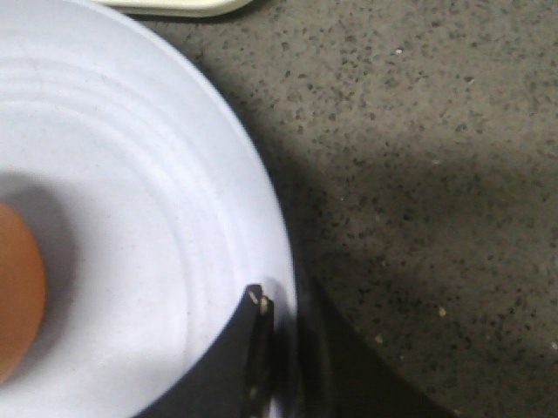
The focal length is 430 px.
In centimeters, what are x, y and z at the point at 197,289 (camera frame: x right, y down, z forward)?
(-2.5, 2.9, 13.9)

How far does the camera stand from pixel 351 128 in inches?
6.09

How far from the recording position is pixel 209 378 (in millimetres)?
72

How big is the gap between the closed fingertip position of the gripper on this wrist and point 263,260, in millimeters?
18

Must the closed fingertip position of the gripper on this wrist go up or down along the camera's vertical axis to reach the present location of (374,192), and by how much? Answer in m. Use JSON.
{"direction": "up", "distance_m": 0.034}

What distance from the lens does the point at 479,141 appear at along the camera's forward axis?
150mm

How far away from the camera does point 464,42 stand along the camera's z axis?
0.158m

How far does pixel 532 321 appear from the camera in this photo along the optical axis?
0.450 ft

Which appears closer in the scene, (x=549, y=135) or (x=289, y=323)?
(x=289, y=323)

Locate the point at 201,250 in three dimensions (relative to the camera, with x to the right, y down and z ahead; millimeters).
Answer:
(-24, 17, 140)

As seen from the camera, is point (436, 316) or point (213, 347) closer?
point (213, 347)

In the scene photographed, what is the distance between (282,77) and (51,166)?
8.9 cm

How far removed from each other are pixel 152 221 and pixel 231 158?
3.6cm

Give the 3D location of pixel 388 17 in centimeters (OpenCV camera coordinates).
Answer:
(4.2, -6.8, 16.2)

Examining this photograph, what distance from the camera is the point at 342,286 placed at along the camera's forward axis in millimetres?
144

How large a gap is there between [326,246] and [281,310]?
4.1 centimetres

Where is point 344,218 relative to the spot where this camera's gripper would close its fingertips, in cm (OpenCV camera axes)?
(2.1, -2.5, 3.2)

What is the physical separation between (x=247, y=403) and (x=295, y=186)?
9.5 centimetres

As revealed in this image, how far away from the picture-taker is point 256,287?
0.361 feet

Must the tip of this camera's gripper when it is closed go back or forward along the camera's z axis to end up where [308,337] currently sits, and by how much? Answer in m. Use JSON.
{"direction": "back", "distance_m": 0.026}

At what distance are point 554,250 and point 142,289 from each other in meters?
0.135

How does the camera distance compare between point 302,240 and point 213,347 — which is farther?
point 302,240

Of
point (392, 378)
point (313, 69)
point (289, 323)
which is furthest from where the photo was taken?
point (313, 69)

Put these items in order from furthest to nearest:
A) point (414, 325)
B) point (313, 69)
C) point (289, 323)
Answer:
1. point (313, 69)
2. point (414, 325)
3. point (289, 323)

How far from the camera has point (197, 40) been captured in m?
0.166

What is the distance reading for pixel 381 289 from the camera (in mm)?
143

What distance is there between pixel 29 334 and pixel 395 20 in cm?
16.5
